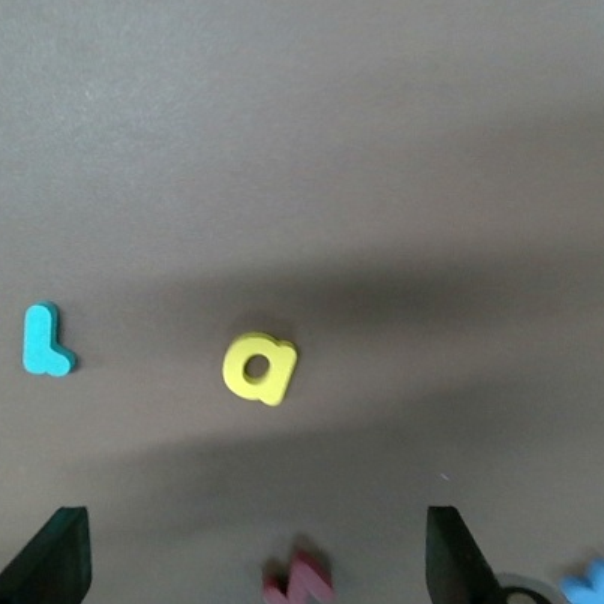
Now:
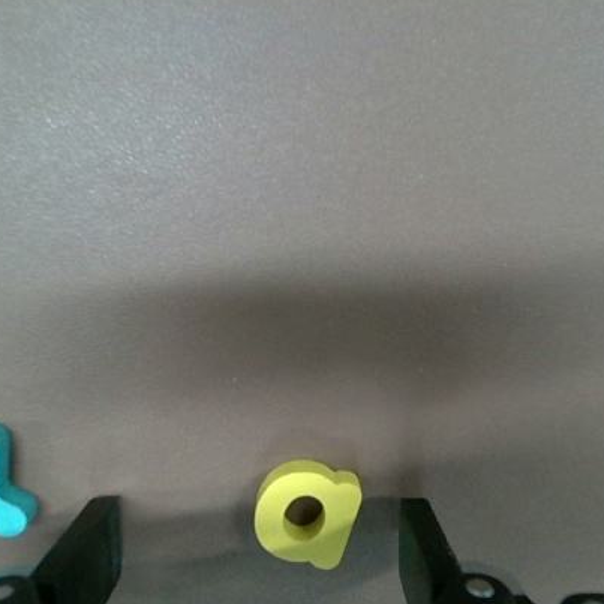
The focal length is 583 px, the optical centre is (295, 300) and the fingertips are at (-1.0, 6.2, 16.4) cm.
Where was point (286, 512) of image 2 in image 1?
[244, 365]
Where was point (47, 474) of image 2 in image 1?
[83, 337]
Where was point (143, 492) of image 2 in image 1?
[147, 353]
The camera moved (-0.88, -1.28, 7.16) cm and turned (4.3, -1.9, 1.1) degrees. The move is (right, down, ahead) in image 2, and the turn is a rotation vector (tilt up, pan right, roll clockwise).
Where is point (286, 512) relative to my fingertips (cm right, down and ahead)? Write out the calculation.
Same point in image 1: (244, 365)
Lens distortion: small
Corrected for the turn = (244, 365) rotated by (-4.3, 1.9, -1.1) degrees = (265, 410)
Disparity in y = 410 - 512 = -102 px
Pixels from centre = 410 - 300 = 110 px
Depth = (focal length × move down - pixels from centre × move ahead) / disparity = (583 × (-1.28) - 110 × 7.16) / (-102) = (-746.24 - 787.6) / (-102) = -1533.84 / (-102) = 15.0 cm
Right of the camera = (x - centre x) × depth / focal length = (286 - 295) × 15.0 / 583 = -0.2 cm
Down from the camera = (y - centre y) × depth / focal length = (512 - 300) × 15.0 / 583 = 5.5 cm
From the fingertips = (right, down, depth) - fingertips = (-0.2, 5.5, 15.0) - (-1.0, 6.2, 16.4) = (0.8, -0.7, -1.4) cm
Would the fingertips close on that exact spot? yes
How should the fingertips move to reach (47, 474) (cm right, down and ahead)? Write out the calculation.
Same point in image 1: (83, 337)
Lens distortion: small
Corrected for the turn = (83, 337) rotated by (-4.3, 1.9, -1.1) degrees = (104, 384)
Disparity in y = 384 - 474 = -90 px
Pixels from centre = 384 - 300 = 84 px
Depth = (focal length × move down - pixels from centre × move ahead) / disparity = (583 × (-1.28) - 84 × 7.16) / (-90) = (-746.24 - 601.44) / (-90) = -1347.68 / (-90) = 15.0 cm
Right of the camera = (x - centre x) × depth / focal length = (47 - 295) × 15.0 / 583 = -6.4 cm
Down from the camera = (y - centre y) × depth / focal length = (474 - 300) × 15.0 / 583 = 4.5 cm
From the fingertips = (right, down, depth) - fingertips = (-6.4, 4.5, 15.0) - (-1.0, 6.2, 16.4) = (-5.4, -1.7, -1.4) cm
Would the fingertips close on that exact spot? no
